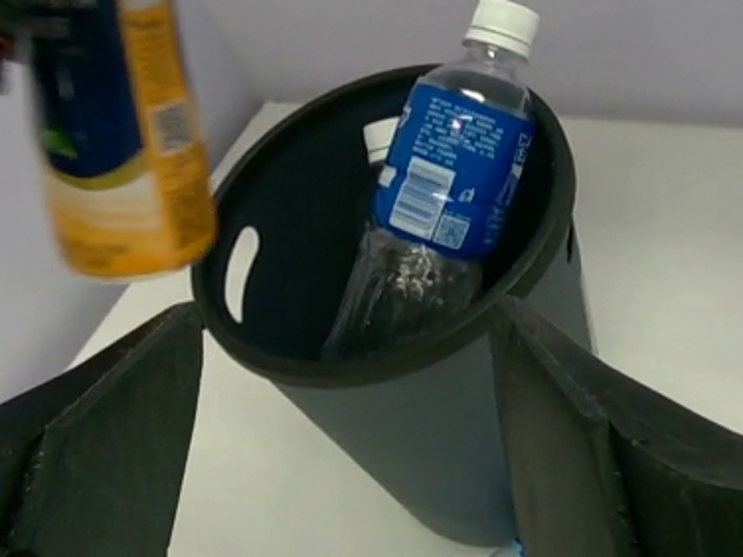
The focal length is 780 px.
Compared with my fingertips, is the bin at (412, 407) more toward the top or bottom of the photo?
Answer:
The bin at (412, 407) is closer to the bottom edge than the fingertips.
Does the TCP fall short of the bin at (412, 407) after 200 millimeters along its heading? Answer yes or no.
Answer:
No.
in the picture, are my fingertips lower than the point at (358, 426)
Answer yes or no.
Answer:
No.
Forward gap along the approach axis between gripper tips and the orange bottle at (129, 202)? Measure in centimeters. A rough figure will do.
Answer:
About 11 centimeters, forward only.
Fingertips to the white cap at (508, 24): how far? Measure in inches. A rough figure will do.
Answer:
My estimate: 9 inches.
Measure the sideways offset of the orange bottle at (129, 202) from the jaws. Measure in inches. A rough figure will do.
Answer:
3 inches to the left to line up with the orange bottle at (129, 202).
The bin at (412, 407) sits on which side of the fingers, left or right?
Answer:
Pretty sure it's right.
